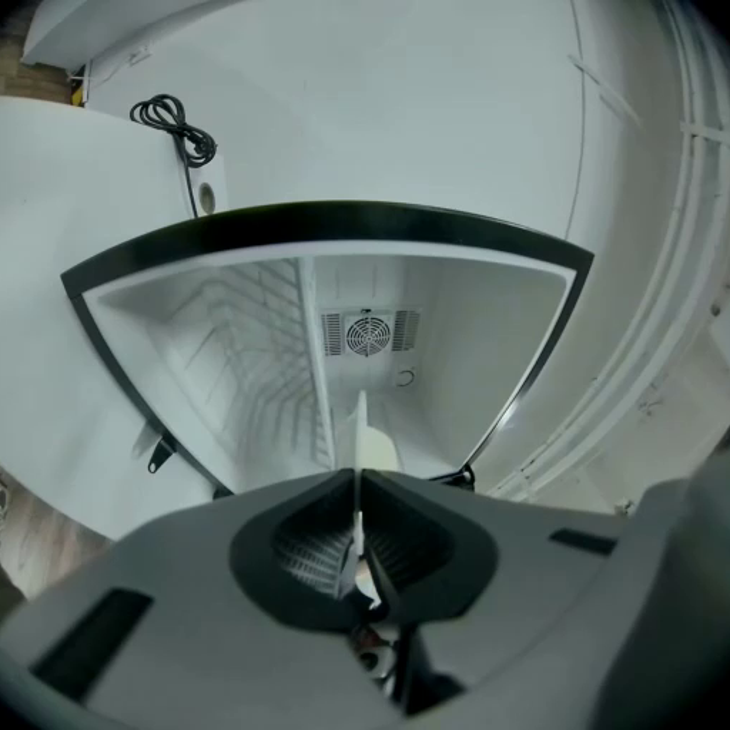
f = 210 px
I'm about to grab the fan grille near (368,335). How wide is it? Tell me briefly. The fan grille near (368,335) has a width of 7.8 cm.
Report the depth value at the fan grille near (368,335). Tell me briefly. The fan grille near (368,335) sits 38.1 cm from the camera.
